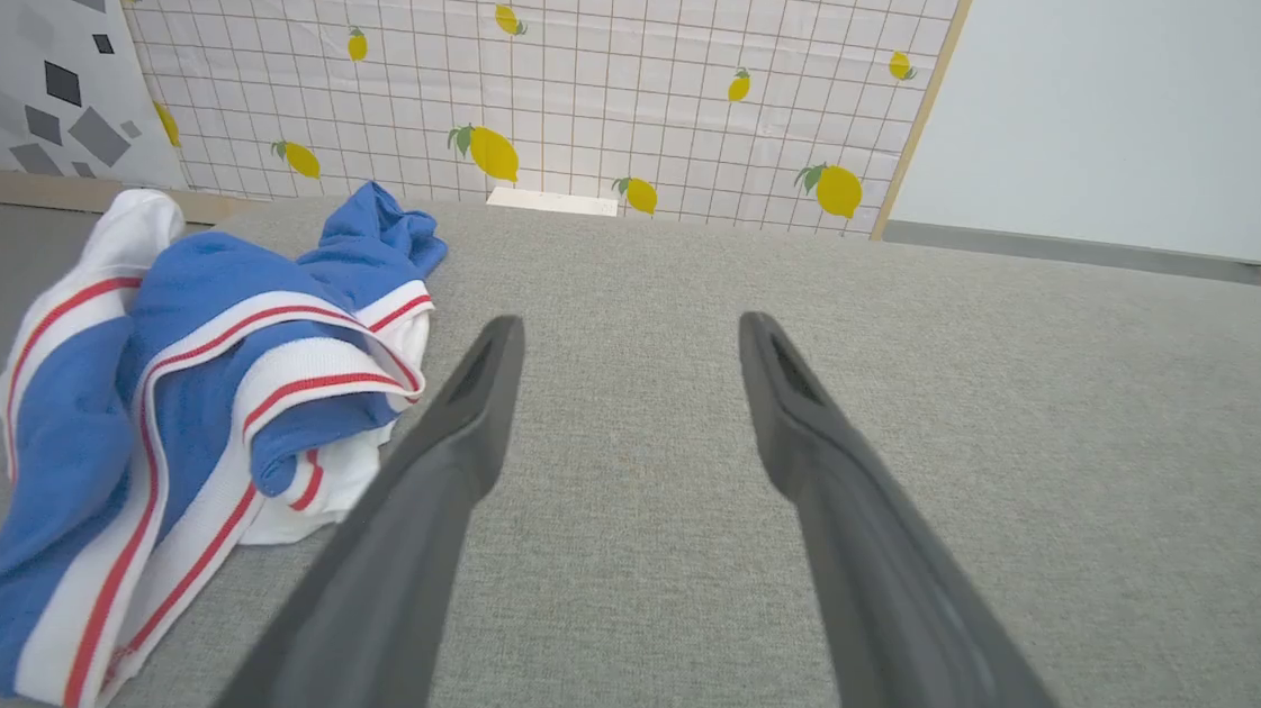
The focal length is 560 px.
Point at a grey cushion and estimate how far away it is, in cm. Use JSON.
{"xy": [1088, 406], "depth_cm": 29.2}
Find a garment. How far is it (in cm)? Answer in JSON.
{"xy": [208, 383], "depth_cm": 19.8}
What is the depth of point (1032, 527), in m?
0.224
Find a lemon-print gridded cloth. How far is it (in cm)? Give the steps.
Position in the image: (668, 57)
Opposite edges: (146, 71), (934, 71)
Size in the image = 934 - 146 = 788 px
True size ≈ 116.0 cm
Distance from the camera = focal length · true size / size in the image = 560 · 116.0 / 788 = 82.4 cm
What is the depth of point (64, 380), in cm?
17.3
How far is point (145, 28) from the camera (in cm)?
78.7
